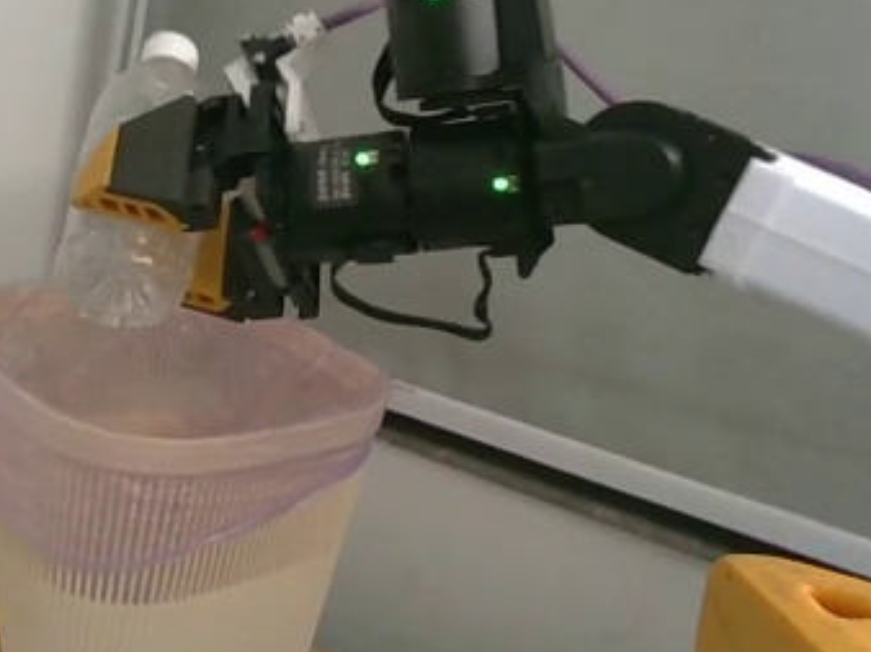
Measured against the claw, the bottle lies left.
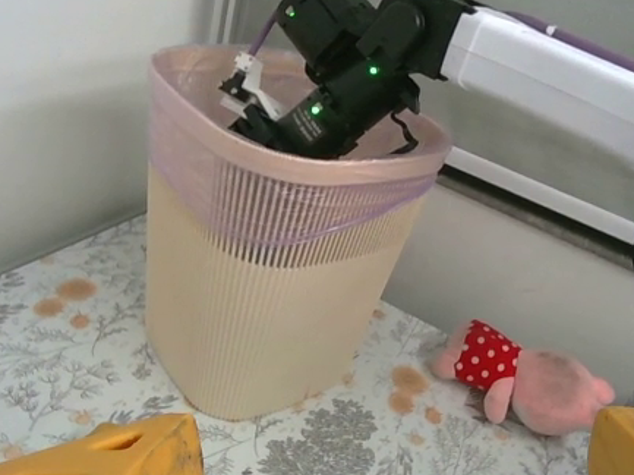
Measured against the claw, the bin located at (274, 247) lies left.
